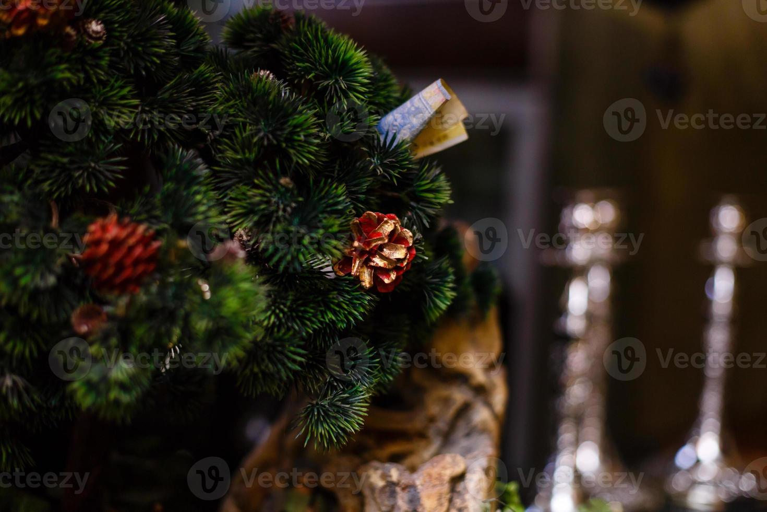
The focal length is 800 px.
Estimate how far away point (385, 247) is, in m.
0.50
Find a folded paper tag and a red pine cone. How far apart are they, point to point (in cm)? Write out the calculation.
Folded paper tag: pixel (427, 120), depth ≈ 54.1 cm
Red pine cone: pixel (377, 252), depth ≈ 50.2 cm
Difference in the image plane ≈ 9.5 cm
Depth difference = 54.1 - 50.2 = 3.9 cm
Total distance = sqrt(difference in the image plane^2 + depth difference^2) = sqrt(9.5^2 + 3.9^2) = 10.3 cm
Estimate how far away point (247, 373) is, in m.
0.48
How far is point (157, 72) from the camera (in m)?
0.51
